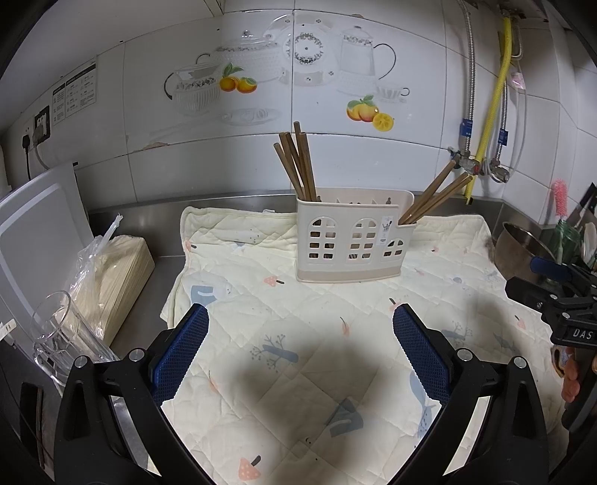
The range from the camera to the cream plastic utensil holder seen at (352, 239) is 335 mm.
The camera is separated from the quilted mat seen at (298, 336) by 285 mm.
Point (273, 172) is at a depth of 410 mm.
